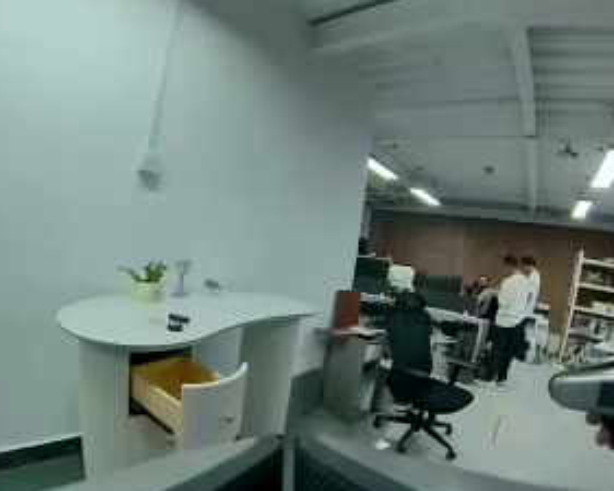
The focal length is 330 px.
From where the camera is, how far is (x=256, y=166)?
1.90m

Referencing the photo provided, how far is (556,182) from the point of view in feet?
14.05

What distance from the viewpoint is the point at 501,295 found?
11.991 feet

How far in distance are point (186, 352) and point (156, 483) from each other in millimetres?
1134

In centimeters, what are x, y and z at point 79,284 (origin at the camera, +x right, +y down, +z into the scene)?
(-92.7, 14.9, 117.2)

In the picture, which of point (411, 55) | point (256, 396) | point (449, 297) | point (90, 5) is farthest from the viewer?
point (449, 297)

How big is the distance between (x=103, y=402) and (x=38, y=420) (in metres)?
0.56

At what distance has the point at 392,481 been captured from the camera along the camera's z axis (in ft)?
0.23

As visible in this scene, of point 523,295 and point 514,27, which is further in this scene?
point 523,295

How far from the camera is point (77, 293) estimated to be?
1162 mm

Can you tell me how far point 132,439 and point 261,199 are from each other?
1.44 meters

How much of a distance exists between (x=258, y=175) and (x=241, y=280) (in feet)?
2.06

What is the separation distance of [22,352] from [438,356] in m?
4.29

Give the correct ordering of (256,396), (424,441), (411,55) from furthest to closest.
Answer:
(411,55) > (424,441) > (256,396)

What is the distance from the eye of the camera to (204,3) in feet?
4.89

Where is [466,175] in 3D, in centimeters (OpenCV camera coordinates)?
(254.9, -114.2, 502.7)

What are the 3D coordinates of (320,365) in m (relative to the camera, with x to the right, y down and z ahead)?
(0.117, 1.015, 2.670)

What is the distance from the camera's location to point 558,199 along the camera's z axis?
4791mm

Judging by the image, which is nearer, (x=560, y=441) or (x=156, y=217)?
(x=156, y=217)

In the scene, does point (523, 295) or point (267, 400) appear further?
point (523, 295)

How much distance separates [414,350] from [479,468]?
1010mm

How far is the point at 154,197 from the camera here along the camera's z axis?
4.656 feet

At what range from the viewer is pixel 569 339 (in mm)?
4856
